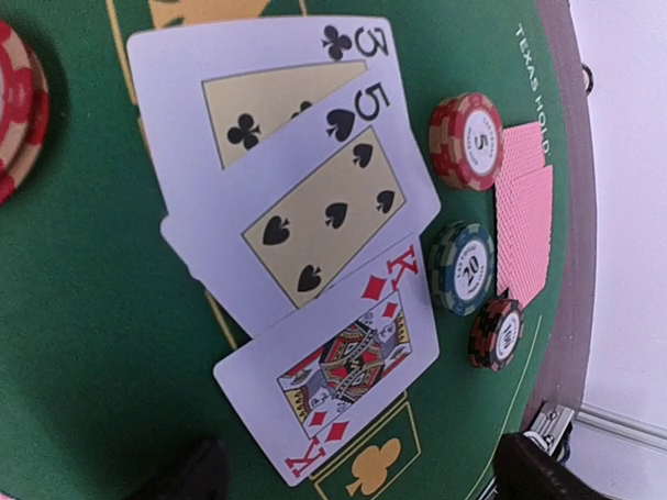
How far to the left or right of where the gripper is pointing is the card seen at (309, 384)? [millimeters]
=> left: 17 millimeters
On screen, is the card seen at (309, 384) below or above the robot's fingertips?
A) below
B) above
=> B
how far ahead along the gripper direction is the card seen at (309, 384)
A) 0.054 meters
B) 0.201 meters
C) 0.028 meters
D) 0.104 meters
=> C
